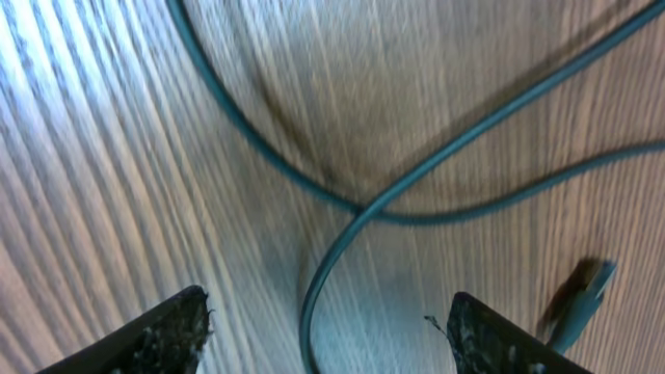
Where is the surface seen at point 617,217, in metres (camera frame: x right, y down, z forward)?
(0.112, 0.012, 0.131)

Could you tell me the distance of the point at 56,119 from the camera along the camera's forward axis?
0.10 m

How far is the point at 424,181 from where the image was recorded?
117 mm

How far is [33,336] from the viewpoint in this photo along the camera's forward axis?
0.412 feet

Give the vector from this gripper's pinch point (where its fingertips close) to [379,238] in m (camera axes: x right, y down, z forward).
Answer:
(0.018, -0.015, 0.029)

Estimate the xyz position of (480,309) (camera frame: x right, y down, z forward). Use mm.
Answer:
(36, 29, 81)

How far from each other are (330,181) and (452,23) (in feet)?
0.20

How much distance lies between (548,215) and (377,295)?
72mm

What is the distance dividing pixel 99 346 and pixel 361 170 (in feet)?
0.27

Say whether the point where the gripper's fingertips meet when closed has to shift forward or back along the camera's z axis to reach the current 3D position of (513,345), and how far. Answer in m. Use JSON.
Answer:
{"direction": "back", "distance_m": 0.029}

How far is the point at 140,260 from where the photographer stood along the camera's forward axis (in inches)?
4.65

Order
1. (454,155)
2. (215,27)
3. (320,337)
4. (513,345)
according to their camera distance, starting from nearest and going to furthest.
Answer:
(513,345) < (215,27) < (454,155) < (320,337)

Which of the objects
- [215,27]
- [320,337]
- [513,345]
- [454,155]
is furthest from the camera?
[320,337]

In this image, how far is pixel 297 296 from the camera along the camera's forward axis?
12.9 cm

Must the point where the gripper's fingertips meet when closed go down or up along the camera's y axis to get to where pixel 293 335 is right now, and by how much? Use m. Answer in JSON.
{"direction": "down", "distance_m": 0.026}

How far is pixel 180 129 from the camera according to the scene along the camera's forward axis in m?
0.10

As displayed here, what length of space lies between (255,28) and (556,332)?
169 mm

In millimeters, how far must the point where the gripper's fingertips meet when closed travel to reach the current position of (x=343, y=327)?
48

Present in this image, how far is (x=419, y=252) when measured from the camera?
128 mm

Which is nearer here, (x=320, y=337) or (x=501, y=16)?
(x=501, y=16)

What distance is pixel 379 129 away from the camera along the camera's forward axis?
0.11 metres

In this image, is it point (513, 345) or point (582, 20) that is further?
point (582, 20)

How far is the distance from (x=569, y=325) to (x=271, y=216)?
5.22 inches

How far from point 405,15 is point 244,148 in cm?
6.3

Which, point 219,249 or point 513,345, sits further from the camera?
point 219,249

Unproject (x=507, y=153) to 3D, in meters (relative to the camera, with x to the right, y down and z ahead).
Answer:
(0.061, -0.012, 0.116)

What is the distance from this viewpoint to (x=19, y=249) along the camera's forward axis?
11.2 cm
